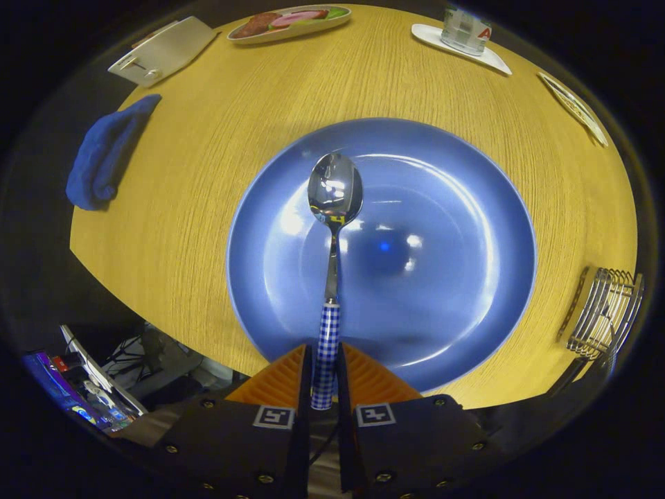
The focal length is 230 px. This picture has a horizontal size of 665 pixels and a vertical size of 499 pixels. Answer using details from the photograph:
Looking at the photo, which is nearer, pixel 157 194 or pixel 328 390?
pixel 328 390

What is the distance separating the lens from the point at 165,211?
18.3 centimetres

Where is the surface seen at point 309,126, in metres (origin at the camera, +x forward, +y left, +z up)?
(0.162, 0.018, 0.117)

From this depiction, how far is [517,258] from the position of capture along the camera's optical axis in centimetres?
11.3

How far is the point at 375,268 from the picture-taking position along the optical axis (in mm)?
145

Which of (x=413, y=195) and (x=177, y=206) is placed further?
(x=177, y=206)

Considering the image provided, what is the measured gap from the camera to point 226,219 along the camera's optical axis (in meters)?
0.171

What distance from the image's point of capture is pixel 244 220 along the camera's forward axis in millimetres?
132

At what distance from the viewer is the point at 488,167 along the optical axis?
11.1cm

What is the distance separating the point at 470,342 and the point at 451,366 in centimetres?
2.3

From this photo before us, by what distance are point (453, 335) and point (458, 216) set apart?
0.307ft

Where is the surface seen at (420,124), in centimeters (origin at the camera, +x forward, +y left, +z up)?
(11.6, -5.7, 9.2)

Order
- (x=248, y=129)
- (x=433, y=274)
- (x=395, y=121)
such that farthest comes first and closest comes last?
(x=248, y=129) → (x=433, y=274) → (x=395, y=121)

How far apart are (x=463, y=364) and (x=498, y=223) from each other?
11.1 cm

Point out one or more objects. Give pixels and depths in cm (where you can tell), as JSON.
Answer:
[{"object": "wire cutlery holder", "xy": [604, 312]}, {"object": "spoon", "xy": [334, 208], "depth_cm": 13.9}, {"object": "blue plate", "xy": [480, 208], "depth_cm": 13.0}, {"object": "wooden table", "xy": [188, 195], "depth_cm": 17.8}]

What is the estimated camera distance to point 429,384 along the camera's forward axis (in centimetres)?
11.5

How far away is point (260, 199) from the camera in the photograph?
135mm

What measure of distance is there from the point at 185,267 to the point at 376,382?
0.186 meters
